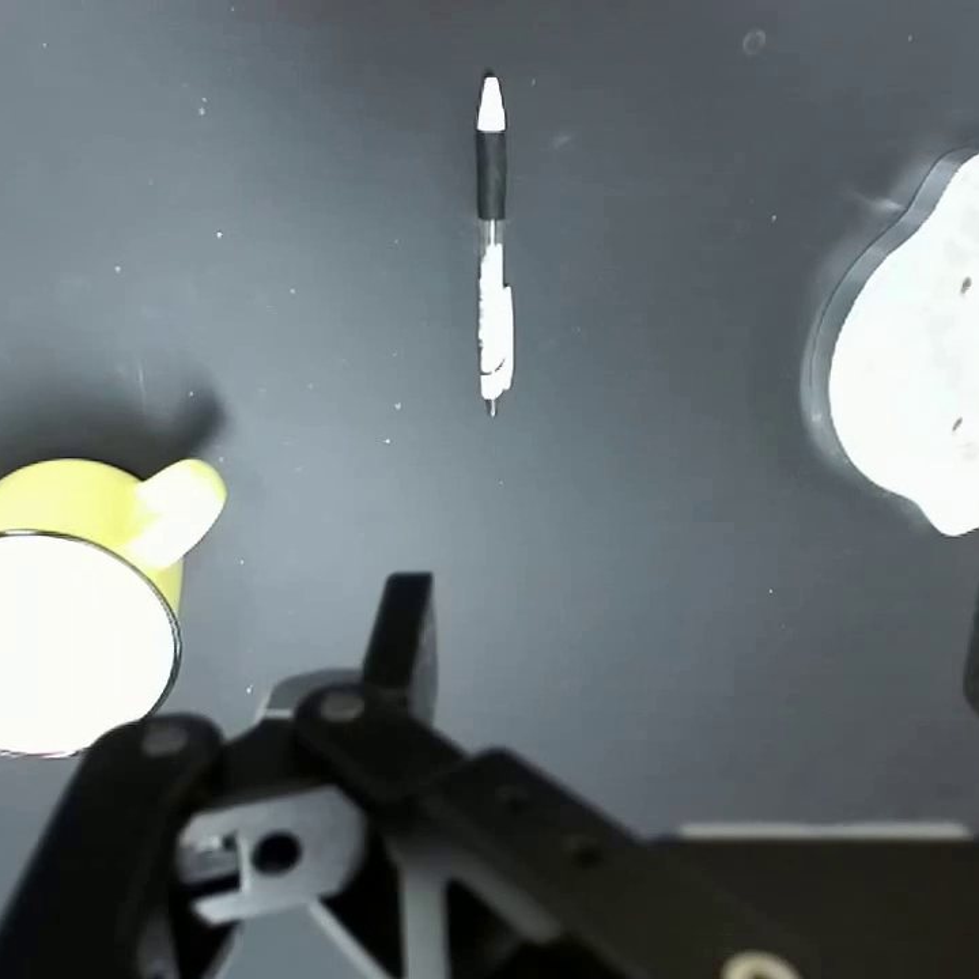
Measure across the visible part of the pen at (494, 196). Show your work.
Actual size ≈ 13.7 cm
Endpoints: (493, 75), (496, 407)
Apparent size = √((496 − 493)² + (407 − 75)²) = 332 px
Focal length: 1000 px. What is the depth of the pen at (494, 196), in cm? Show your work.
Depth = focal length × actual size / apparent size = 1000 × 13.7 / 332 = 41.3 cm
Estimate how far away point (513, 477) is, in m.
0.468
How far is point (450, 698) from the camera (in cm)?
51.0
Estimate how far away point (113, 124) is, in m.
0.373
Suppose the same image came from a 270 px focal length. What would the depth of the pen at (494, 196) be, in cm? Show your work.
Depth = focal length × actual size / apparent size = 270 × 13.7 / 332 = 11.1 cm
